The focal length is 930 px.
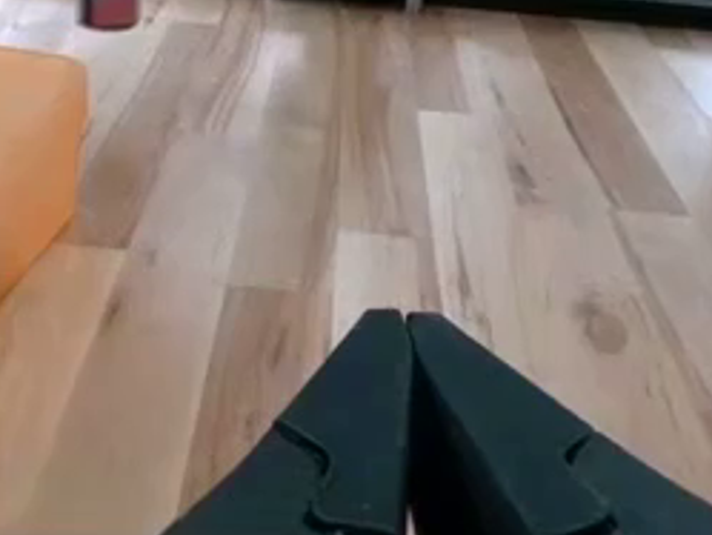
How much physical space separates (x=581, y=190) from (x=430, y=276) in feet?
0.401

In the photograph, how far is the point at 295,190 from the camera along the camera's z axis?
1.456 ft

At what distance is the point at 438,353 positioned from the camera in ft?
0.310

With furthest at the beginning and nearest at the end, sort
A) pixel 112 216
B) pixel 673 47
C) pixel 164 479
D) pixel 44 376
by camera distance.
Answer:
1. pixel 673 47
2. pixel 112 216
3. pixel 44 376
4. pixel 164 479

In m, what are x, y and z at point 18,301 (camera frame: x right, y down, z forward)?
(-0.129, 0.013, 0.352)

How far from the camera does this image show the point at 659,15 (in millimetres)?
728

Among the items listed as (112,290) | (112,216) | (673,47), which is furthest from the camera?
(673,47)

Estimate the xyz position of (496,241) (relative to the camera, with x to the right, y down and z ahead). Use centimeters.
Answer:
(6.3, -1.2, 42.3)

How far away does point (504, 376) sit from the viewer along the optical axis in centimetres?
8.9

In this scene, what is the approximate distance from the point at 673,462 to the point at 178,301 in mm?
187

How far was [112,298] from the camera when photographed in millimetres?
358

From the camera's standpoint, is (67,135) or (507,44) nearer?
(67,135)

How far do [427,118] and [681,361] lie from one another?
22.7cm

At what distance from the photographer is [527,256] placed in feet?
1.364

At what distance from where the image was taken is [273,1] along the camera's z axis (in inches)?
26.97

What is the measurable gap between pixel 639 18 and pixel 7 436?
0.604 m

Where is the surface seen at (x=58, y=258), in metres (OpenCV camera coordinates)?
(-0.122, -0.004, 0.378)

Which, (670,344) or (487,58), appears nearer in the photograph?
(670,344)

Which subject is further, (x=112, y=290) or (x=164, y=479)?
(x=112, y=290)

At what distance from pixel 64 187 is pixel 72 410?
0.117m

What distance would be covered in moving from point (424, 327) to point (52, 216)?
0.308 meters

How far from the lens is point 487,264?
1.330 feet

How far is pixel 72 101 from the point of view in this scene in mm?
367
